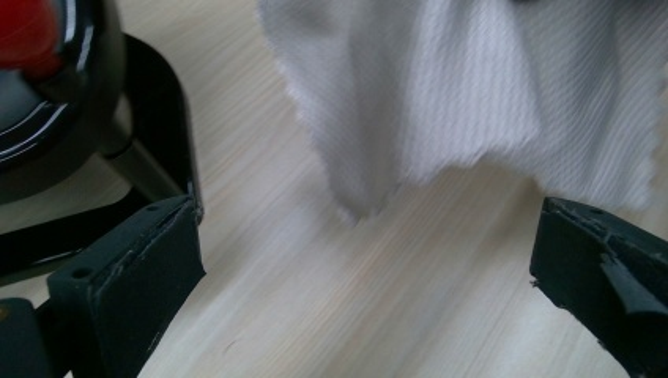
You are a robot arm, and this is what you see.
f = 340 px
Where along the depth axis is the surface at (81, 137), counting from the camera?
(A) 41.8 centimeters (B) 22.8 centimeters (C) 76.8 centimeters (D) 12.4 centimeters
(D) 12.4 centimeters
What's the range from the camera to the surface at (107, 107)?
(A) 23.9 centimeters (B) 13.1 centimeters (C) 7.1 centimeters
(B) 13.1 centimeters
Let me know whether the surface at (215, 252) is farther from the camera than 14 centimeters.
(A) Yes (B) No
(A) Yes
Find the depth of the surface at (131, 164).
(A) 7.5 centimeters (B) 15.7 centimeters (C) 32.8 centimeters
(B) 15.7 centimeters
I'm wondering how far the surface at (81, 137) is from the surface at (131, 100).
(A) 15.0 centimeters (B) 7.2 centimeters
(A) 15.0 centimeters
How far would I have to move to get from the surface at (215, 252) to the surface at (210, 353) in a straight line?
(A) 5.6 centimeters (B) 2.8 centimeters
(A) 5.6 centimeters
depth from camera for the surface at (210, 353)
(A) 182.4 centimeters (B) 17.9 centimeters (C) 38.8 centimeters (D) 84.1 centimeters
(B) 17.9 centimeters
